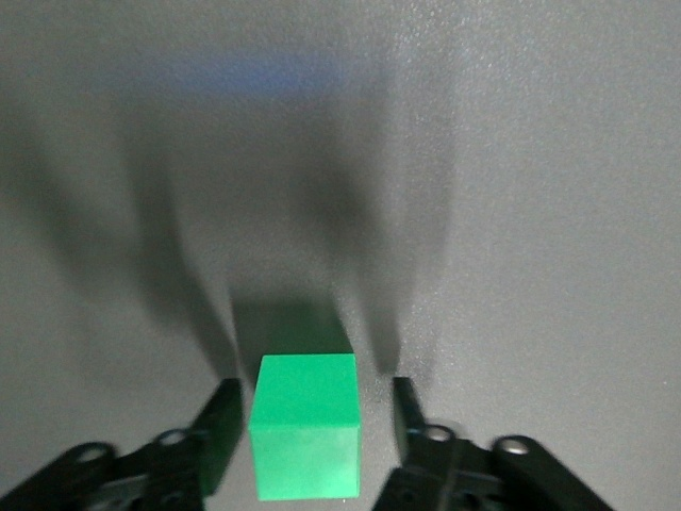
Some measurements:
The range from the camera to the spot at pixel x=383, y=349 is 15 centimeters.
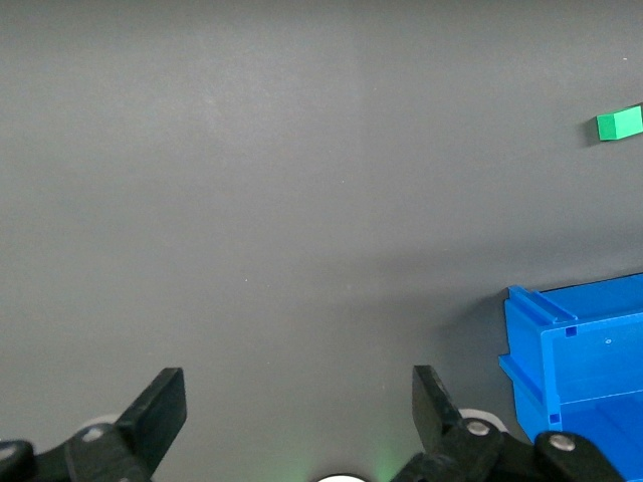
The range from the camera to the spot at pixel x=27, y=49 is 54 centimeters.
